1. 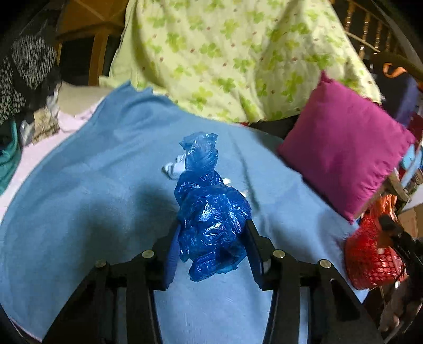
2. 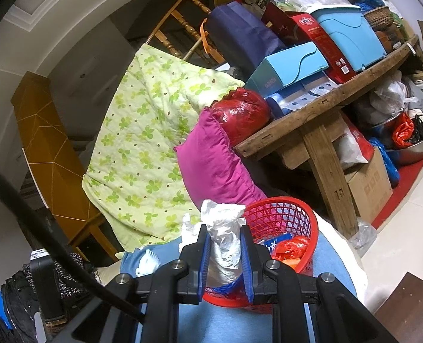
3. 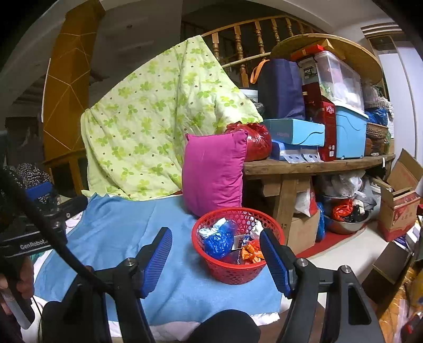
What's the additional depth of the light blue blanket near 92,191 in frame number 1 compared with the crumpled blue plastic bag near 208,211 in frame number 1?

12.6 centimetres farther.

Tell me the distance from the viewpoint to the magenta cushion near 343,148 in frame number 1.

Estimated at 32.7 centimetres.

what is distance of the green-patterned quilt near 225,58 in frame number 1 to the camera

70.6 centimetres, roughly.

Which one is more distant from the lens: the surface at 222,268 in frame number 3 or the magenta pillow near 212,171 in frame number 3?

That would be the magenta pillow near 212,171 in frame number 3.

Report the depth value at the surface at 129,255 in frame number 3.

Looks like 47.8 centimetres.

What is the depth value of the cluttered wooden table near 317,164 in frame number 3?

About 64.2 centimetres from the camera.

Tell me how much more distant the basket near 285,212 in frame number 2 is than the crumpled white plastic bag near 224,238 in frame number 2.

Roughly 22.1 centimetres.

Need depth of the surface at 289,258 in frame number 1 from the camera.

Around 7.2 centimetres.

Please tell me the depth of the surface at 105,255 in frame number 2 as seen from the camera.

The depth is 117.0 centimetres.

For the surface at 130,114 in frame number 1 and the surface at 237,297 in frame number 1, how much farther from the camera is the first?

I'd say 27.5 centimetres.

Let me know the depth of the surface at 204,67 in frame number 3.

Roughly 98.5 centimetres.

